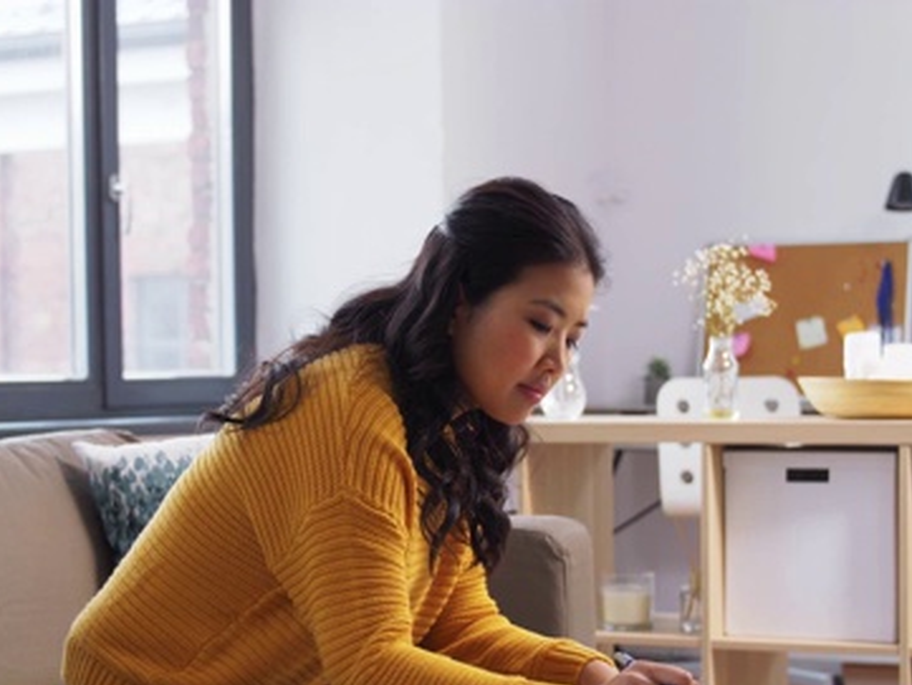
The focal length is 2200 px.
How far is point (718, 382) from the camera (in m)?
3.965
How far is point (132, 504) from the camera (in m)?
3.172
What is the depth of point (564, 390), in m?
4.113
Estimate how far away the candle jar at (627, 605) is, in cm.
410.2
